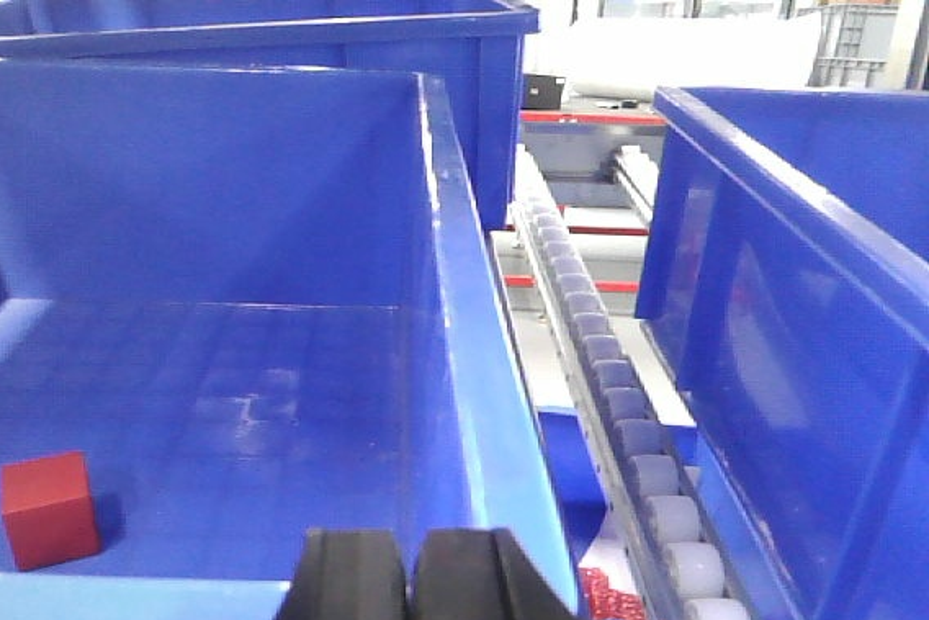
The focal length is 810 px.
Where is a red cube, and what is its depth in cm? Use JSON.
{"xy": [48, 503], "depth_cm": 34.9}
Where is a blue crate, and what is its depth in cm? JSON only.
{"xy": [182, 290], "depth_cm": 59.1}
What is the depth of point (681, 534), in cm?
41.6
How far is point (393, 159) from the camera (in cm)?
54.3
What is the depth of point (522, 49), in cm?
60.4
